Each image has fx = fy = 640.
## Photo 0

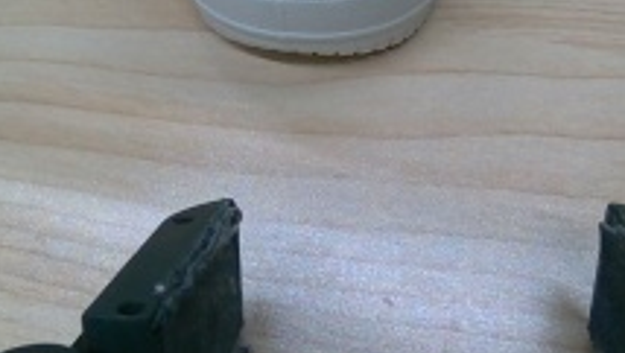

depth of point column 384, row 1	0.125 meters
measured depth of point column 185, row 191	0.122 meters
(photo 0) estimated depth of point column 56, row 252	0.117 meters
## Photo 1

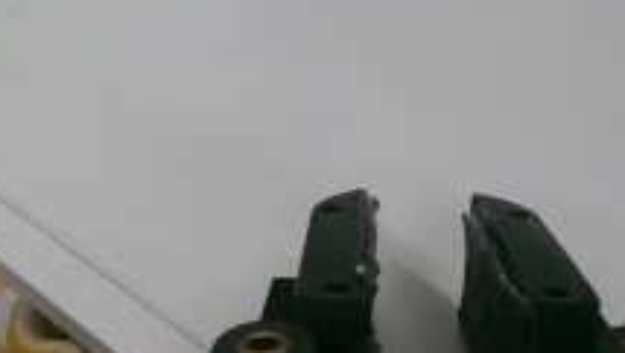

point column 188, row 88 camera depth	0.155 meters
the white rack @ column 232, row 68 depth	0.159 meters
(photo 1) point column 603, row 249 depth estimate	0.118 meters
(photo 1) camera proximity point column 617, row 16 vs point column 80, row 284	Point column 80, row 284
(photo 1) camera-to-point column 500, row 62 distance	0.157 meters
